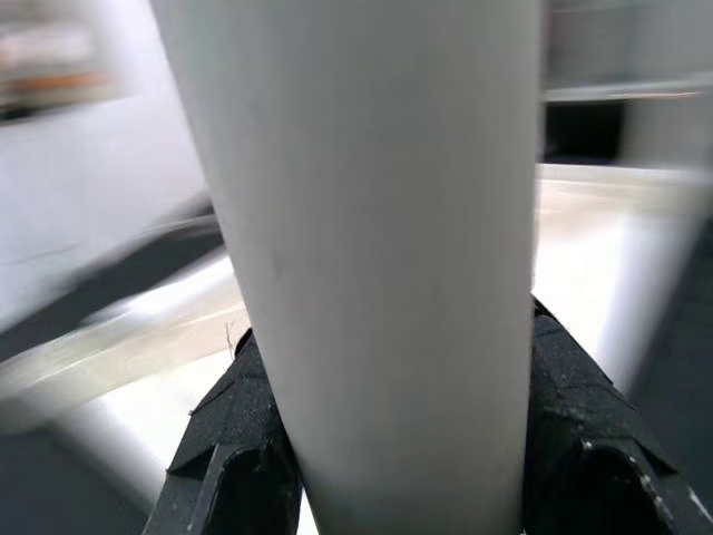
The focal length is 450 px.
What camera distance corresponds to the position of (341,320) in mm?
52

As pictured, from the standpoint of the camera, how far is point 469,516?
6.1 cm

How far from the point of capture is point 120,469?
0.262 m

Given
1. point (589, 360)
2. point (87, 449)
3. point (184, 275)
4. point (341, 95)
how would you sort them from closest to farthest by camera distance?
point (341, 95) → point (589, 360) → point (87, 449) → point (184, 275)

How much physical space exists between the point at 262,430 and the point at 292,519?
15 mm

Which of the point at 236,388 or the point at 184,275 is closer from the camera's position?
the point at 236,388

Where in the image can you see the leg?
[368, 224]

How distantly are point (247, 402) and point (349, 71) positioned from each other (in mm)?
48

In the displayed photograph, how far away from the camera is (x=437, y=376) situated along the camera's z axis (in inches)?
2.07

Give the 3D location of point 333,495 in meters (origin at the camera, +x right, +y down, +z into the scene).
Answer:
(-0.003, 0.032, 0.063)

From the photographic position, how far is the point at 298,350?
54 millimetres

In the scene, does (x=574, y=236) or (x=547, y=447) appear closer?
(x=547, y=447)

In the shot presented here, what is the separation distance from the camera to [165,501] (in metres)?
0.056

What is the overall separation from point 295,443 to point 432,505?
2.0cm

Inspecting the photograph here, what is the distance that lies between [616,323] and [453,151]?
0.951 ft

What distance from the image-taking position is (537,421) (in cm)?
6.2

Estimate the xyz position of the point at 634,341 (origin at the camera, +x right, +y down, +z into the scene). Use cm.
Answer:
(17.0, 4.5, 27.0)

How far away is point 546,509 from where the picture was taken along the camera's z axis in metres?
0.062
